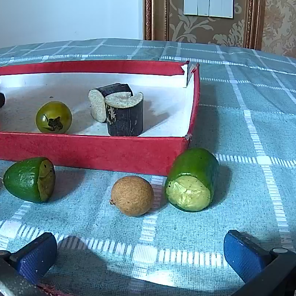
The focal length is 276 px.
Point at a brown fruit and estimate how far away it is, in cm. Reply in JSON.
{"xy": [132, 196], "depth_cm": 16.5}
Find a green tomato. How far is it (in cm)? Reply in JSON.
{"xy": [53, 117], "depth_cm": 23.5}
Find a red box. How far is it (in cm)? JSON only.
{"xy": [55, 148], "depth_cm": 20.1}
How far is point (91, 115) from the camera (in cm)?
28.8
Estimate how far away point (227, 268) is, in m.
0.142
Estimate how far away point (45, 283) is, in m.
0.135
